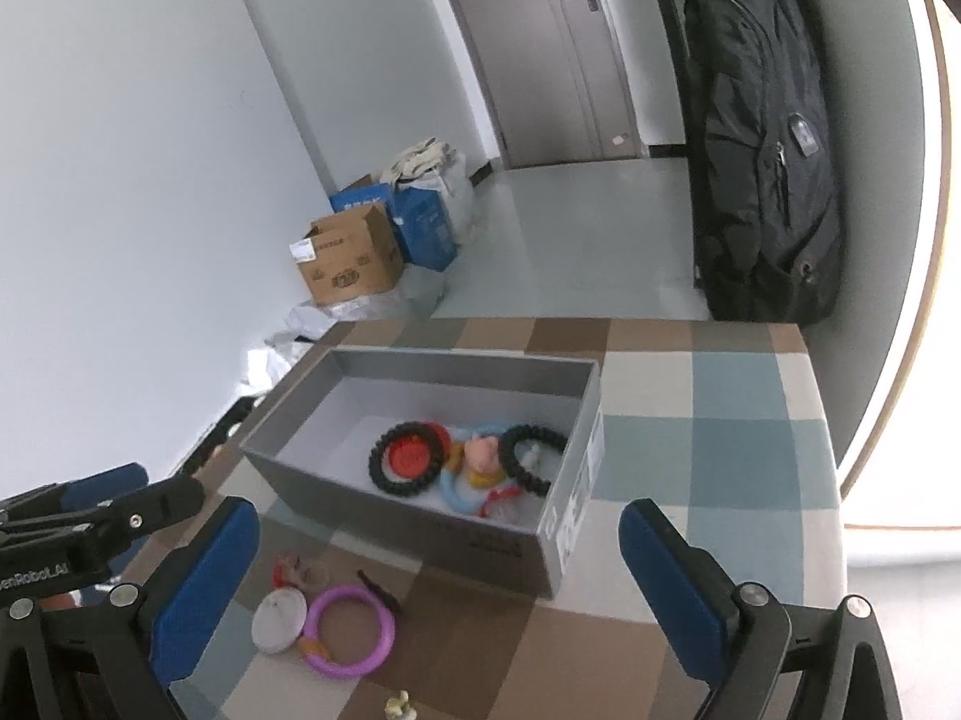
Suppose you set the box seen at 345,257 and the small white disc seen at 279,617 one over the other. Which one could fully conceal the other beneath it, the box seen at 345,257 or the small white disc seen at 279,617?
The box
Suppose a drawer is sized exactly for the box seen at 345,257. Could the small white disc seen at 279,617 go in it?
Yes
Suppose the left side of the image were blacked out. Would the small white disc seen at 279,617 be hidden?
Yes
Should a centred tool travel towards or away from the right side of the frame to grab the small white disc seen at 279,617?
Away from
